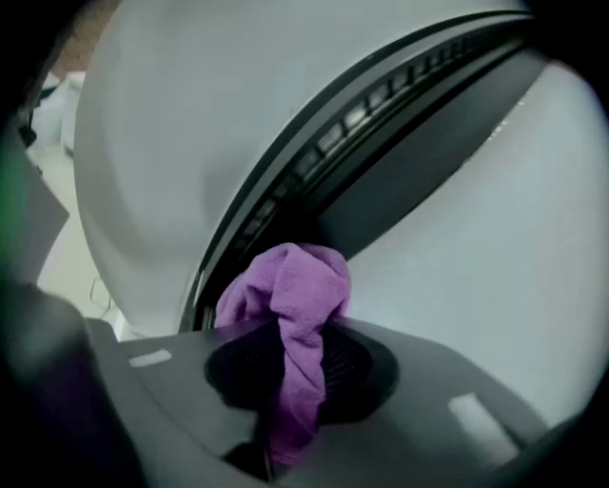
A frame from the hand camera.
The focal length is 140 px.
Find the purple cloth and give the pixel.

(289, 286)

